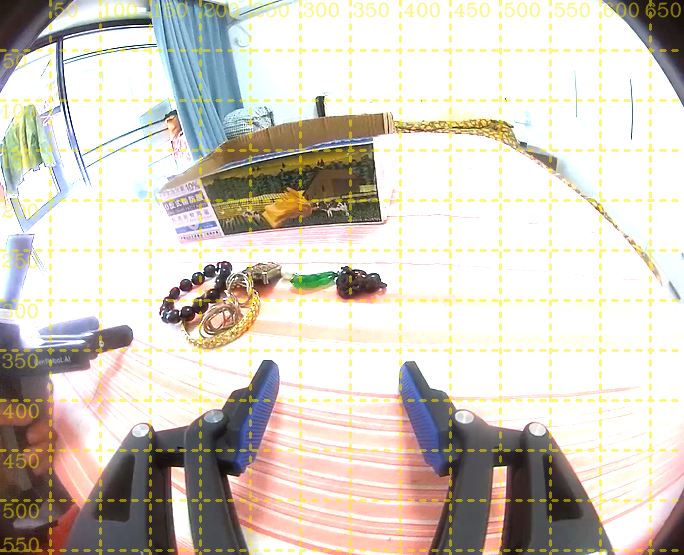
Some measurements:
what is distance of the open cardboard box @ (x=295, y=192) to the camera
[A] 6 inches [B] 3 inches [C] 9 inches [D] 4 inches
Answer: [C]
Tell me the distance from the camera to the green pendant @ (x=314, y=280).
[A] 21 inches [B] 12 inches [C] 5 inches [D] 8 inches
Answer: [D]
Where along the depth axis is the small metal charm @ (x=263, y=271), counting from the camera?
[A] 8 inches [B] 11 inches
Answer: [A]
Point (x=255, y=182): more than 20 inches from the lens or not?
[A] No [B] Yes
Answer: [A]
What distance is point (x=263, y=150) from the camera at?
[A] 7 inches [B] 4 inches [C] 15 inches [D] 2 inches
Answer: [C]
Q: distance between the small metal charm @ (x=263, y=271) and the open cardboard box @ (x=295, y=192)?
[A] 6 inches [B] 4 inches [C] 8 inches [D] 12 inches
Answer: [B]
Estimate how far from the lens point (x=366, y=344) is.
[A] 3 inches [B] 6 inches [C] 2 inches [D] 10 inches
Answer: [B]
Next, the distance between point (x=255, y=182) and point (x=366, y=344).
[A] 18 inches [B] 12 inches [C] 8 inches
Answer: [C]
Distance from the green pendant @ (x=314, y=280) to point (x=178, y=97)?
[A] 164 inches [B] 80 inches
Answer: [B]
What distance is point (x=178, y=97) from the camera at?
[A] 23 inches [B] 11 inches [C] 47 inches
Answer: [C]
